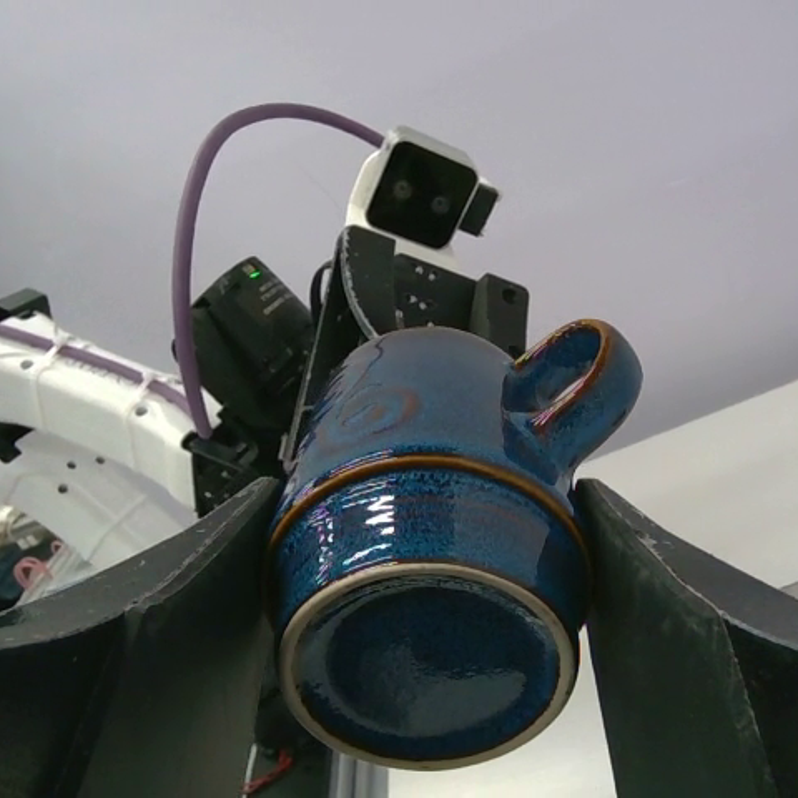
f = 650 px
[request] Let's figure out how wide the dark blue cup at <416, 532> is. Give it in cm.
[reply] About 5.7 cm across.
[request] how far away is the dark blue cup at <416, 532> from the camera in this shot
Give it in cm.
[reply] Roughly 10.2 cm from the viewpoint.
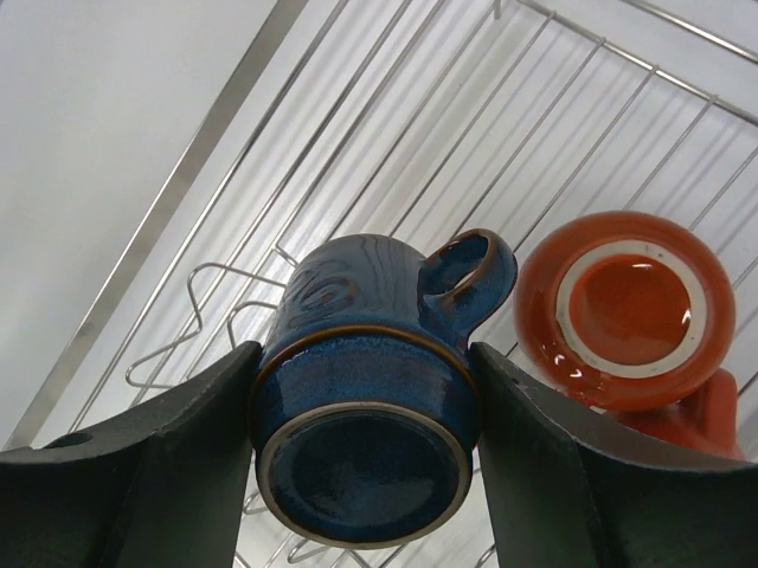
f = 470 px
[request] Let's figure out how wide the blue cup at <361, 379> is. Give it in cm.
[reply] About 5.5 cm across.
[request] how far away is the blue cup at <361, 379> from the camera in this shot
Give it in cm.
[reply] Roughly 10.2 cm from the viewpoint.
